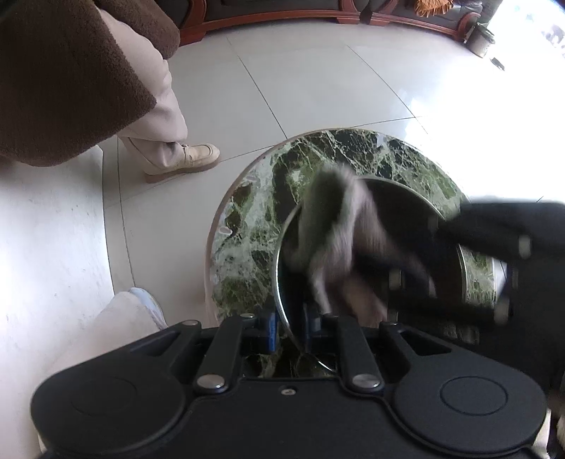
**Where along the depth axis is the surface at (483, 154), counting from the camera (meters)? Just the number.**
0.906

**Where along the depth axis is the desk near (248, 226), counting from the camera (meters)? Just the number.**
0.208

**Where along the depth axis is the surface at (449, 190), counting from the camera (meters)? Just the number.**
0.242

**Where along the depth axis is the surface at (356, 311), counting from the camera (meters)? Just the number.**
0.149

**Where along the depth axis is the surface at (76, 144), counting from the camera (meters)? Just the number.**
0.274

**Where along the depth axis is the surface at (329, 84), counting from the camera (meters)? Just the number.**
0.934

